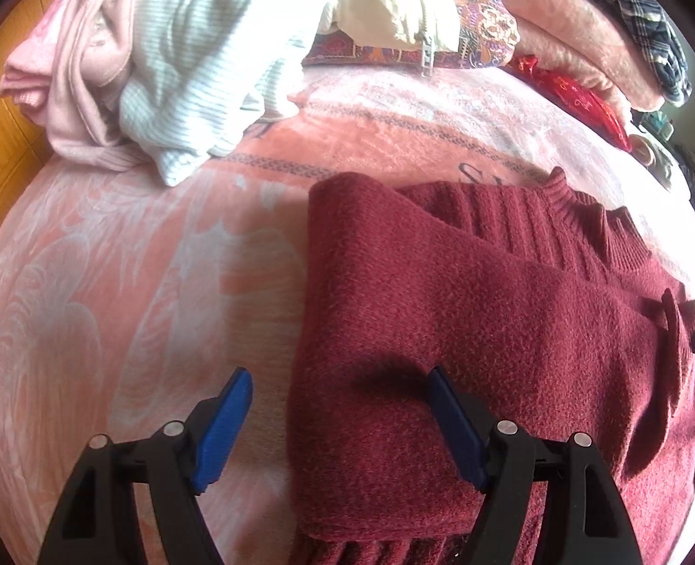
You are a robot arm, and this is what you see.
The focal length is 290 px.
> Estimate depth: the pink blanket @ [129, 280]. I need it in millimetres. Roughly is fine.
165
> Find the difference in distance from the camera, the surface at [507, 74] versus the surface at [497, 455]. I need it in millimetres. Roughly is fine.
336
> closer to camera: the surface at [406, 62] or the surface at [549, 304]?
surface at [549, 304]
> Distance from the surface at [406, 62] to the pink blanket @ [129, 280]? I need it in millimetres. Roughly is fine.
393
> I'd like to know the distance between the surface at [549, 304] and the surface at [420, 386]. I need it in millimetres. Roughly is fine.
90
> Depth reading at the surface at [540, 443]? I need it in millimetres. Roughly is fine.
64
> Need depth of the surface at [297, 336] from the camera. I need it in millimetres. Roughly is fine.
149
